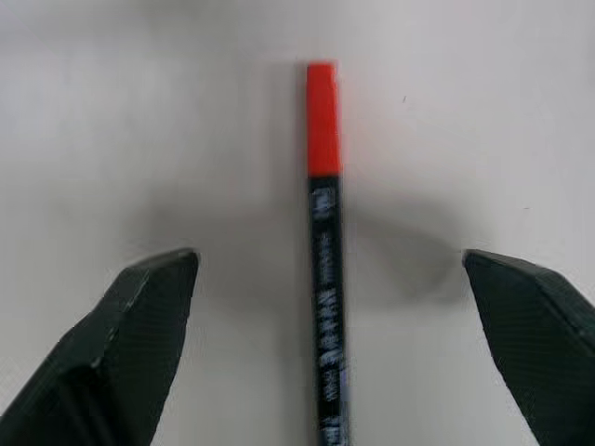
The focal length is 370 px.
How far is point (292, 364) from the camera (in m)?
0.109
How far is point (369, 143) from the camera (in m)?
0.109
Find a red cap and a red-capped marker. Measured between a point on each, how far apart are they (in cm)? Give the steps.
Red cap: pixel (321, 85), depth ≈ 10.4 cm
Red-capped marker: pixel (325, 228), depth ≈ 10.2 cm
Gap in the image plane ≈ 4.1 cm
Depth gap = 10.4 − 10.2 = 0.2 cm
Total distance = √(gap in the image plane² + depth gap²) = √(4.1² + 0.2²) = 4.1 cm
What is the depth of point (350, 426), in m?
0.104
